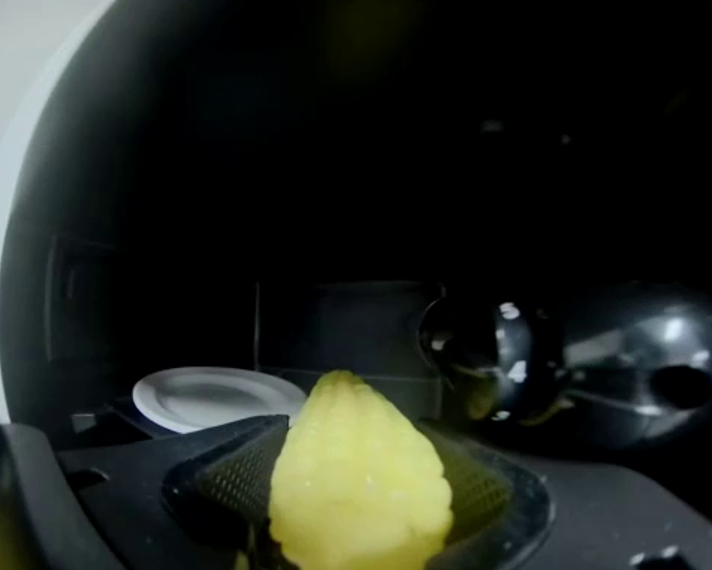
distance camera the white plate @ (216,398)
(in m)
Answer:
approximately 0.145 meters
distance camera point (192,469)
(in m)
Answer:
approximately 0.039 meters
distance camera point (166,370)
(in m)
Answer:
approximately 0.176 meters
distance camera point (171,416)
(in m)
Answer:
approximately 0.104 meters
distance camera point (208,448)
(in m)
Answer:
approximately 0.048 meters
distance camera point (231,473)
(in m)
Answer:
approximately 0.048 meters
